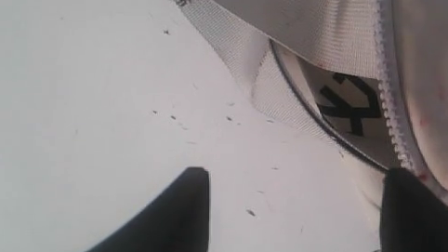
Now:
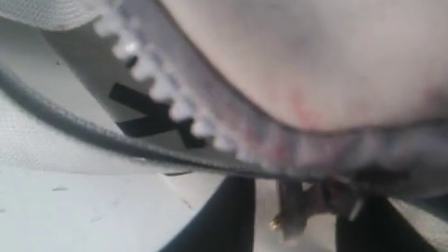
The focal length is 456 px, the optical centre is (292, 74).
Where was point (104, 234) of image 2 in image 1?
[287, 152]
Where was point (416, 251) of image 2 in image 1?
on the gripper
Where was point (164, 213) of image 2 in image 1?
[322, 151]
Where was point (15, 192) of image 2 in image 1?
[248, 118]
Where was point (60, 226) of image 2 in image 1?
[266, 141]
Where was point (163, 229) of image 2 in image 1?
[318, 159]
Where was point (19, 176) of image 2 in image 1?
[252, 110]
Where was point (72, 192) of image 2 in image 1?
[276, 126]
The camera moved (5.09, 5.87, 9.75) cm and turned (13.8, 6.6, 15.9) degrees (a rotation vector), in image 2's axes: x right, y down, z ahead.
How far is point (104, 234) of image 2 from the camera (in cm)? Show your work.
In image 1: (287, 152)
Lens distortion: small
With the camera's turn undone = (287, 152) rotated by (-13.8, -6.6, -15.9) degrees = (272, 278)
Shift in x = 272 - 104 = 168 px
Pixels from centre = 272 - 292 = -20 px
Depth = (focal length × move right - pixels from centre × move ahead) / shift = (456 × 5.09 - (-20) × 9.75) / 168 = (2321.04 - (-195)) / 168 = 2516.04 / 168 = 15.0 cm
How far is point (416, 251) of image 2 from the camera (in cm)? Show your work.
In image 1: it moves with the camera, so can't triangulate
Estimated depth ≈ 7.9 cm
